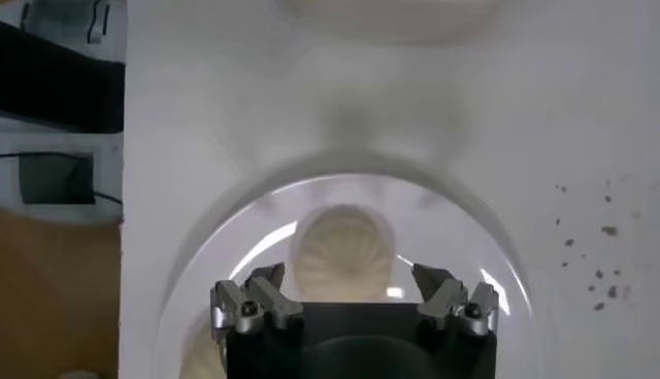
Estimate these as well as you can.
The distance from the camera to the point at (312, 336) is 0.141 m.
As for the point at (109, 287) and the point at (153, 276), the farther away is the point at (109, 287).
The depth of the point at (297, 46) is 0.311 m.
From the lens, the point at (189, 31) is about 0.310 m away.
Looking at the point at (585, 94) and the point at (11, 149), what sits nearer the lens is the point at (585, 94).
The real-world distance between the point at (109, 287) and the point at (11, 149) is approximately 0.466 m.
